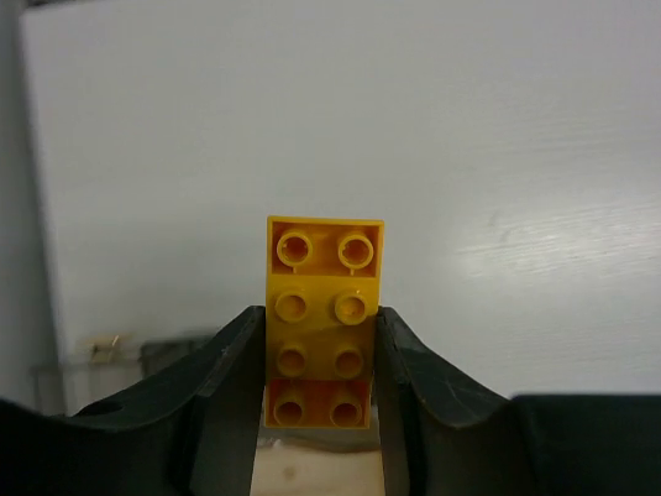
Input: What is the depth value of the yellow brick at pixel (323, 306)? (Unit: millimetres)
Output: approx. 134 millimetres
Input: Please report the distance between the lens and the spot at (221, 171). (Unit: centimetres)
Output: approx. 38.2 centimetres
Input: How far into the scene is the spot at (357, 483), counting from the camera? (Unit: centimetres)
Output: approx. 36.9 centimetres
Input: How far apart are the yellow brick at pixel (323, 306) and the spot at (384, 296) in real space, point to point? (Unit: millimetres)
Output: approx. 242 millimetres
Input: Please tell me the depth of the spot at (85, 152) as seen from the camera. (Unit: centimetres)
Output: approx. 39.0 centimetres
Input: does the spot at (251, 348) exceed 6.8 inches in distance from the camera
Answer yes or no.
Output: no
